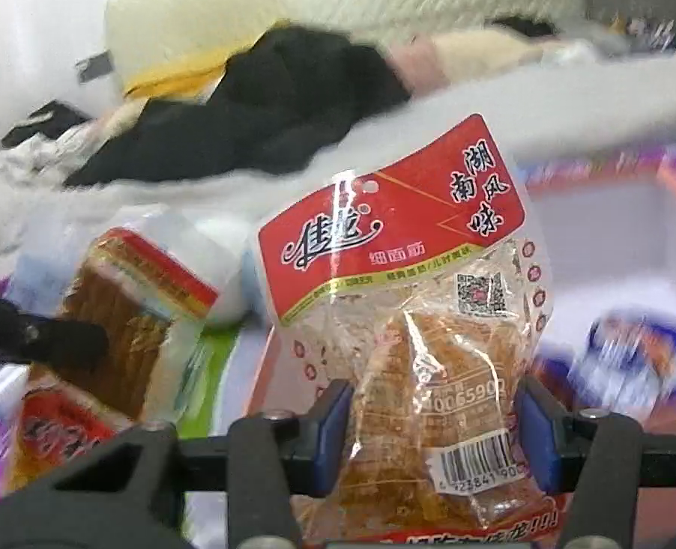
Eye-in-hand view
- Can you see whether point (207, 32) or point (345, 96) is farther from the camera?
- point (207, 32)
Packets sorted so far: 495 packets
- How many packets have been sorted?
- 495 packets
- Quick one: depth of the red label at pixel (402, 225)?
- about 172 mm
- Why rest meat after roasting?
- Resting lets the juices settle, so the meat stays moist when it is cut.
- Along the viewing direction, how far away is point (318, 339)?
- about 165 mm
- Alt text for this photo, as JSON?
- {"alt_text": "A gripper with blue pads around a clear and red snack packet, with more packets and a bed behind"}
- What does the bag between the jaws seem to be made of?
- It seems to be made of thin, mostly clear plastic.
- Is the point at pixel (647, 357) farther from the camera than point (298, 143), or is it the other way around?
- point (298, 143)
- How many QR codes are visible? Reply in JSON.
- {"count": 1}
